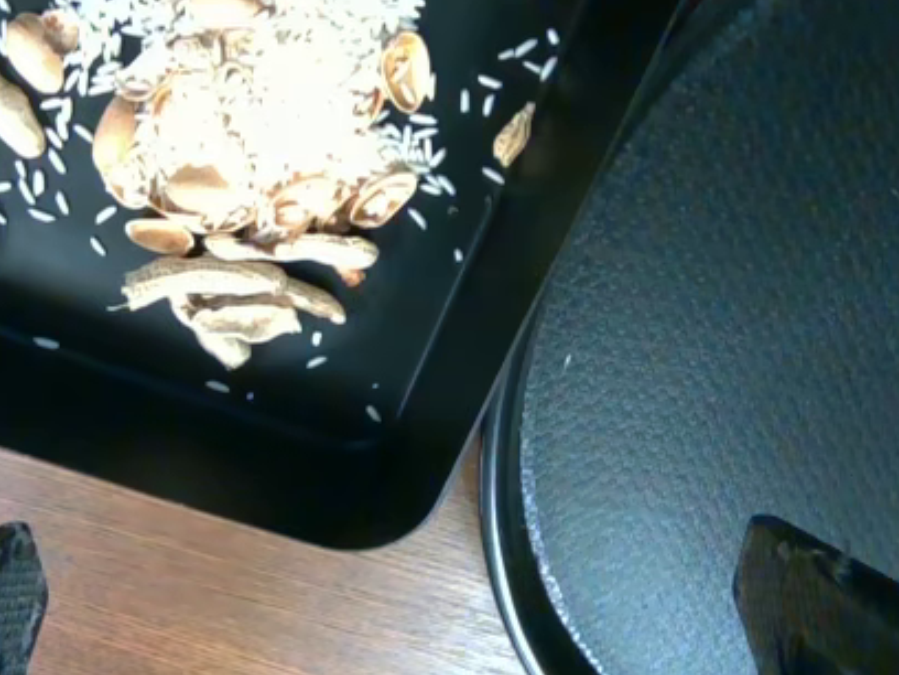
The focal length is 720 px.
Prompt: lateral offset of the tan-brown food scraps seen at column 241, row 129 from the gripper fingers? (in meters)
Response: 0.040 to the left

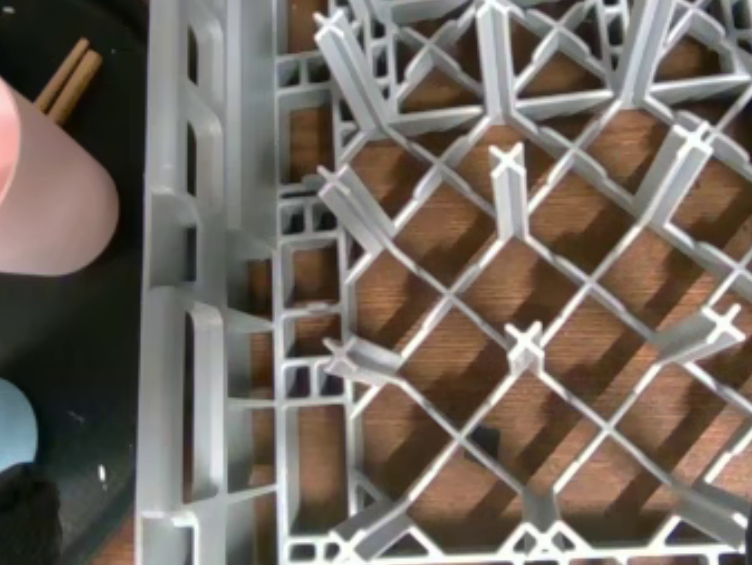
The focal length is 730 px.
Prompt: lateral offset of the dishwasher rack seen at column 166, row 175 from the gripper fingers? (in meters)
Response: 0.074 to the left

